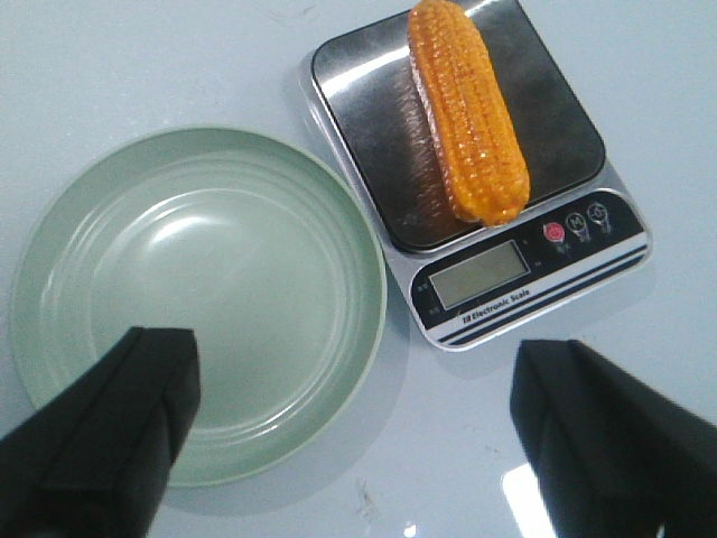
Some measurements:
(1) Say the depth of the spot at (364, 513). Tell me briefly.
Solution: It's roughly 28.9 cm from the lens.
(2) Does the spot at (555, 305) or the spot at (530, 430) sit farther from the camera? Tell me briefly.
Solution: The more distant is the spot at (555, 305).
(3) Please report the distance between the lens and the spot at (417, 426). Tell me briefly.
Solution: The camera is 30.2 cm from the spot at (417, 426).
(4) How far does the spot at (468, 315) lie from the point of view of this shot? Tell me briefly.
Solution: Maybe 29.7 cm.
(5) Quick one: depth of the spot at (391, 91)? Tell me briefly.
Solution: Somewhere near 31.6 cm.
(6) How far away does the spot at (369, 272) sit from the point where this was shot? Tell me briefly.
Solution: About 30.2 cm from the camera.
